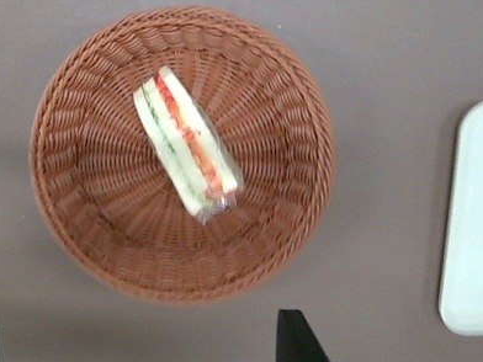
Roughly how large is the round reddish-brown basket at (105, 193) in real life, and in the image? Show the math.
True span ≈ 29.2 cm
Edges: (76, 260), (288, 48)
Span in pixels = √((288 - 76)² + (260 - 48)²) = 300 px
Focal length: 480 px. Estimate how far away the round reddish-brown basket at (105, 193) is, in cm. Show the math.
Depth = focal length × true span / span in pixels = 480 × 29.2 / 300 = 46.7 cm
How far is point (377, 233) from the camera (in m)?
0.53
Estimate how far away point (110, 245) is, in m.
0.51
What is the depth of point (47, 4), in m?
0.49
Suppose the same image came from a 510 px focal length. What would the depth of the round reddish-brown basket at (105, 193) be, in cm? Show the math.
Depth = focal length × true span / span in pixels = 510 × 29.2 / 300 = 49.6 cm
